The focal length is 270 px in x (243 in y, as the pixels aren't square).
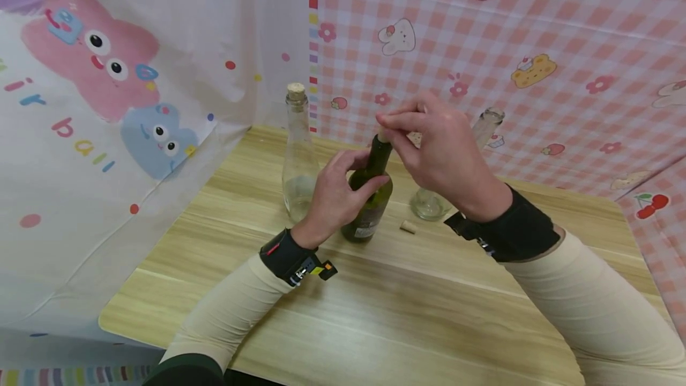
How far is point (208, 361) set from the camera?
31.4 centimetres

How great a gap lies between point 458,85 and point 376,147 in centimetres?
31.5

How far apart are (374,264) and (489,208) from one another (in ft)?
1.059

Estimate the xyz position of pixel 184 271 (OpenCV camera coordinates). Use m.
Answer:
(-0.299, 0.162, 0.497)

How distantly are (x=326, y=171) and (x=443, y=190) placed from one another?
6.38 inches

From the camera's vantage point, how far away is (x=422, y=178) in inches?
10.91

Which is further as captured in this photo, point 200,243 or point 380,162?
point 200,243

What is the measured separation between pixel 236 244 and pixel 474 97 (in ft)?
1.941

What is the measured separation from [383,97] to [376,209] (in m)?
0.314

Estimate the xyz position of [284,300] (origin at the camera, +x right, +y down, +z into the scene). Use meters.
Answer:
(-0.111, 0.216, 0.486)

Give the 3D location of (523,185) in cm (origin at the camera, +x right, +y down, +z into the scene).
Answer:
(47.7, -2.1, 71.9)

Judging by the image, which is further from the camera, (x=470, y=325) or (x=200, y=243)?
(x=200, y=243)

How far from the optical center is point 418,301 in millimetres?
500

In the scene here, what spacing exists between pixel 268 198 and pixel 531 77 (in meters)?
0.603

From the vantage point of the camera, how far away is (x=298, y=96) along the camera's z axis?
1.080ft

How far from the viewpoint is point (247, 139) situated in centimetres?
72.9

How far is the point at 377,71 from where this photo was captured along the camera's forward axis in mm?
564

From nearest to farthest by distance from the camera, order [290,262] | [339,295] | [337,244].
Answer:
[290,262] → [339,295] → [337,244]

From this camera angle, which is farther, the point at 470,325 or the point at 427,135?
the point at 470,325

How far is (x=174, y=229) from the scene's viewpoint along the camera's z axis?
1.802 feet

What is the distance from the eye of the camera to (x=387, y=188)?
437mm

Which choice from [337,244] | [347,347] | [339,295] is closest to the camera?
[347,347]

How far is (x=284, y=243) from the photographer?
14.38 inches
